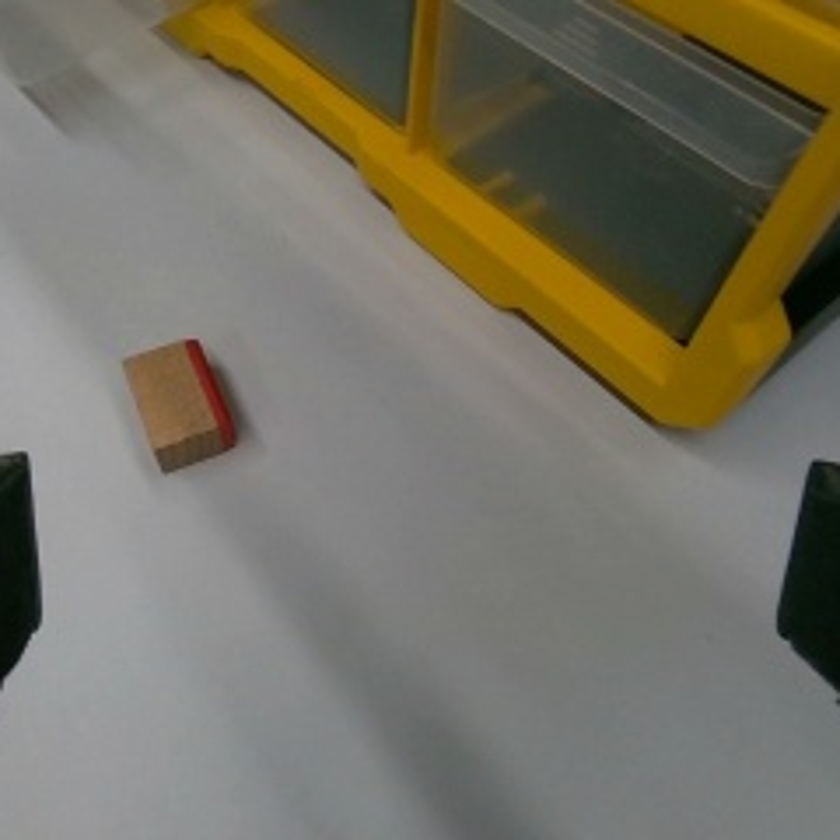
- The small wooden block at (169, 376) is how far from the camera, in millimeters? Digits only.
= 229
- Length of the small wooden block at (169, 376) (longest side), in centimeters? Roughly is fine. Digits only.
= 4
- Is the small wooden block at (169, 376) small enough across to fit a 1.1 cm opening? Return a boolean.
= False
